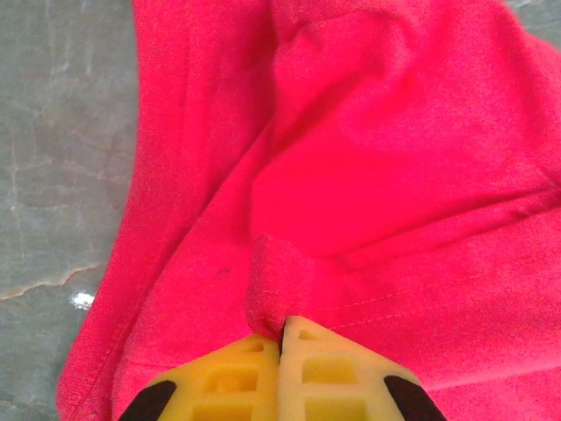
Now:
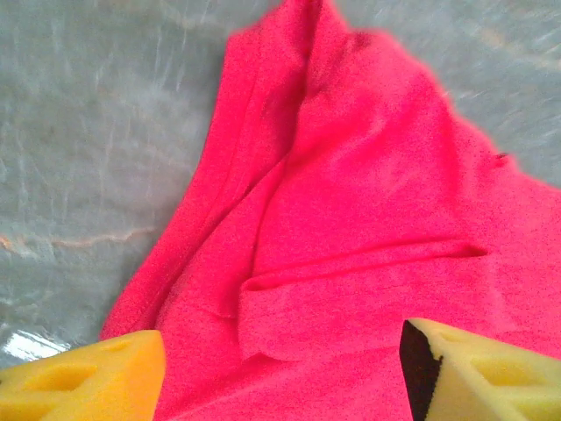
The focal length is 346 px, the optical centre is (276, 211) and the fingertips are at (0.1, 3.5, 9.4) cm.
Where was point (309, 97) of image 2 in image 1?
[285, 43]
